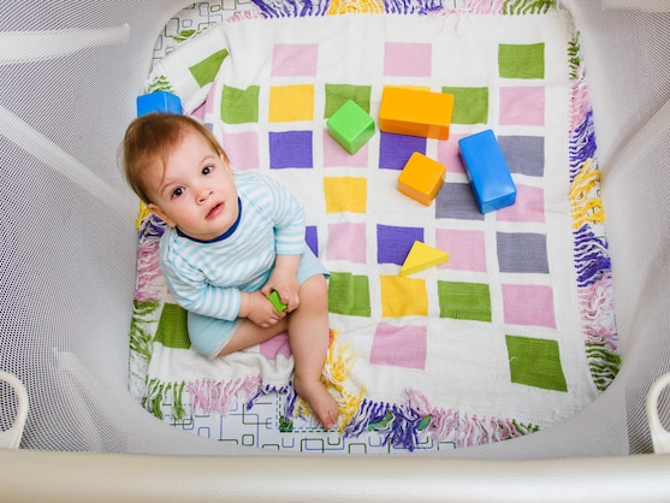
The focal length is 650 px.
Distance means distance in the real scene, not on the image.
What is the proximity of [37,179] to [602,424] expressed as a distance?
2.65ft

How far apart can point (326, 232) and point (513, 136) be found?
0.38m

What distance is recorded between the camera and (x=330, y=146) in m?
1.19

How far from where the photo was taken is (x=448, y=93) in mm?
1203

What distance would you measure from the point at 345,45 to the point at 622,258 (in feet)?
2.07

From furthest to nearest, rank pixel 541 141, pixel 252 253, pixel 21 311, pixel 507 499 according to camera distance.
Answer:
pixel 541 141
pixel 252 253
pixel 21 311
pixel 507 499

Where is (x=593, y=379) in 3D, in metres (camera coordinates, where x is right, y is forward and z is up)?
(0.39, 0.99, -0.19)

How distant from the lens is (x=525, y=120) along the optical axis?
1170 millimetres

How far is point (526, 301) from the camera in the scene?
1061 millimetres

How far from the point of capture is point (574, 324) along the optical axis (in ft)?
3.40

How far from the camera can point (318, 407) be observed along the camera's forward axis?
39.5 inches

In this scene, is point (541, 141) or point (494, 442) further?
point (541, 141)

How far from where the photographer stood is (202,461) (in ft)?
1.94

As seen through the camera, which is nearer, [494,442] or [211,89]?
[494,442]

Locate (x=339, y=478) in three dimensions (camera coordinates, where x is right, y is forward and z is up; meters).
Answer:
(0.00, 0.57, -0.20)

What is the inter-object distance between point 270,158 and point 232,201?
13.0 inches

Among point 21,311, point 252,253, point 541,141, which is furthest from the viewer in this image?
point 541,141

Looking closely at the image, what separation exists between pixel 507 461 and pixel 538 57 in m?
0.85

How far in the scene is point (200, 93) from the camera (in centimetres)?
124

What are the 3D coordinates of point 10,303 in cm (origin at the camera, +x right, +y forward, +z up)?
(-41, 82, -7)

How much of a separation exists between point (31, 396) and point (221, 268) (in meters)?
0.31

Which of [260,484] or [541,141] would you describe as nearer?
[260,484]

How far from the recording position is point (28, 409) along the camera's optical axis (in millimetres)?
717
